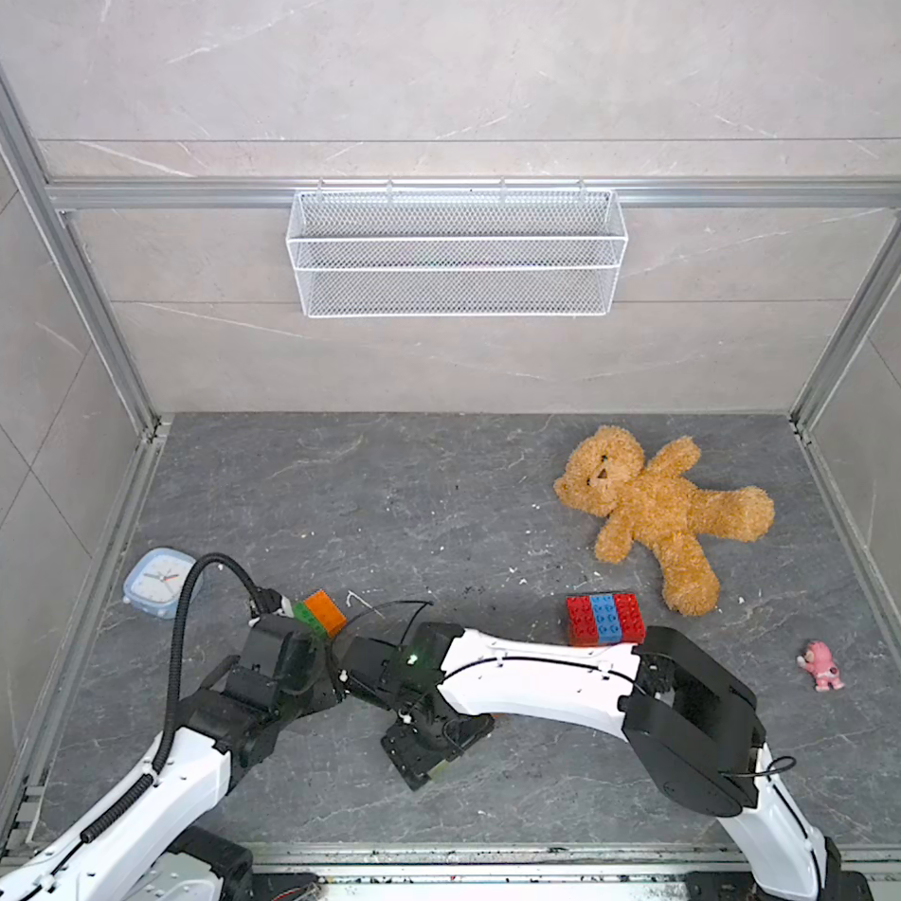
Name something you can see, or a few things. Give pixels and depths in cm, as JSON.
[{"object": "pink small toy", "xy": [816, 657], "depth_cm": 91.7}, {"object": "white wire mesh basket", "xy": [550, 261], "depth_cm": 90.0}]
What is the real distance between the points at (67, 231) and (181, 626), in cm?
65.3
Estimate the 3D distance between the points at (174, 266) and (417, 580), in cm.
59.7
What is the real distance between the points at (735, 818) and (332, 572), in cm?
65.2
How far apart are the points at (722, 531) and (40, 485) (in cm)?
94.6
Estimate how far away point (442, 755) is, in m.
0.76
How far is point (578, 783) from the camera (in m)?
0.84
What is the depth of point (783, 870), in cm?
61.0
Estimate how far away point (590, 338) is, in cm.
114.4
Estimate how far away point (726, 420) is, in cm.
123.4
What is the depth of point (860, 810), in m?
0.82
